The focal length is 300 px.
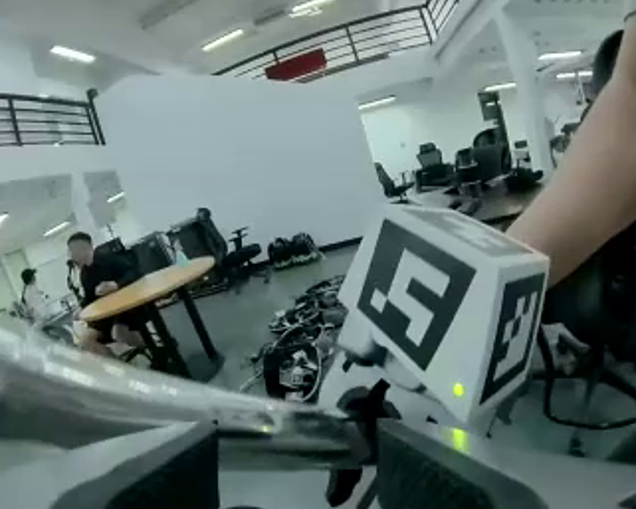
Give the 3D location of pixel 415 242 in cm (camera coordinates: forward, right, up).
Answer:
(13.4, 4.4, 0.6)

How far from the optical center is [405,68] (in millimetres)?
5118

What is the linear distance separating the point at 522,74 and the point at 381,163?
3.919 m

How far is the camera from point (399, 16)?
17.617ft

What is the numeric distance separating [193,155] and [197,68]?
214.61 inches

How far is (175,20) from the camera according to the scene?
5.785 metres

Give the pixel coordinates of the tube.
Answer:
(0,371)

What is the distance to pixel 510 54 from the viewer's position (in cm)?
272.4

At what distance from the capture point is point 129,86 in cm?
395.6

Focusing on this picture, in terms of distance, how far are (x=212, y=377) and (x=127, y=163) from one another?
4092 mm

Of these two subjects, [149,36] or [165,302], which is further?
[149,36]

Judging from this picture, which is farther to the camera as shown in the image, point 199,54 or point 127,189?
point 199,54

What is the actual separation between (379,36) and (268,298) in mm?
5243

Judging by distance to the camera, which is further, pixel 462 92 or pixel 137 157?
pixel 462 92

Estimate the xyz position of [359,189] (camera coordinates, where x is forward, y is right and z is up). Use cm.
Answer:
(424.9, 59.6, 93.6)

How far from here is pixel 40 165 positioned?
10.017 feet

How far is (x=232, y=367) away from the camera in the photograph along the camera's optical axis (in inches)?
78.54

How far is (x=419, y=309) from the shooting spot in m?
0.129
